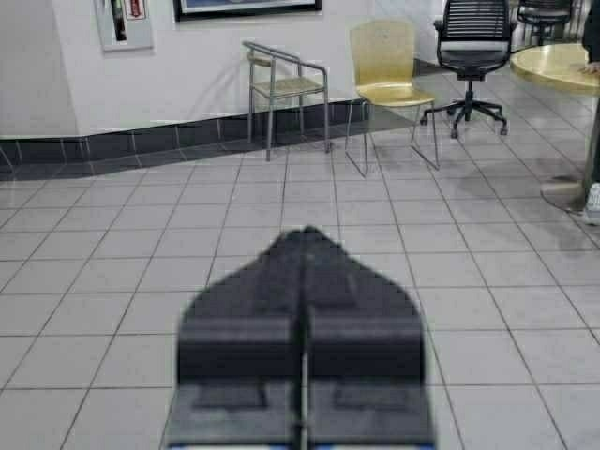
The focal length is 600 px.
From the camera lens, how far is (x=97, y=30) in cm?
323.8

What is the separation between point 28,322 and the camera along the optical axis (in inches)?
83.77

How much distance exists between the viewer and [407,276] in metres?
2.32

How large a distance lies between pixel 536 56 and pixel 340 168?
3.740ft

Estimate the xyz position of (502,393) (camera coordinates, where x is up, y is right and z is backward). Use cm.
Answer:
(-52.8, 51.4, -176.0)

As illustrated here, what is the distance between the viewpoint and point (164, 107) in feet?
11.55

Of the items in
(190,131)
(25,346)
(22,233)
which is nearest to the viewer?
(25,346)

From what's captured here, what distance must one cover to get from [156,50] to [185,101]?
1.094 feet

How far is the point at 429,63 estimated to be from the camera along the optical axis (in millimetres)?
4965

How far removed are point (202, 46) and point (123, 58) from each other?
17.52 inches

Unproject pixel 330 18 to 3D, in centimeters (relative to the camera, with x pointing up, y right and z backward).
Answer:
(116.8, 2.6, -363.5)

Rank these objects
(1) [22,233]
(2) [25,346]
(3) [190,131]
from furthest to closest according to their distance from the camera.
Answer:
(3) [190,131] > (1) [22,233] > (2) [25,346]

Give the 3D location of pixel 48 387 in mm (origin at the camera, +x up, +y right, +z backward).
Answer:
(-531, -839, -1826)

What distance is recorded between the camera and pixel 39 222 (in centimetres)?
282.5

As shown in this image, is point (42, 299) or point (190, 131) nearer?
point (42, 299)

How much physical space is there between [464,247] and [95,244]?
1576mm

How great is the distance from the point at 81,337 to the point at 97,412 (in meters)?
0.39

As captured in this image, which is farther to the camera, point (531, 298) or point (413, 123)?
point (413, 123)

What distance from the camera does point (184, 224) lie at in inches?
108.71

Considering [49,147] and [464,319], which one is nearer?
[464,319]

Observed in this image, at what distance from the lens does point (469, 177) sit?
3167mm

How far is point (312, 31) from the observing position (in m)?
3.63

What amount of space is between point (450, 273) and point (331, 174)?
109.0cm
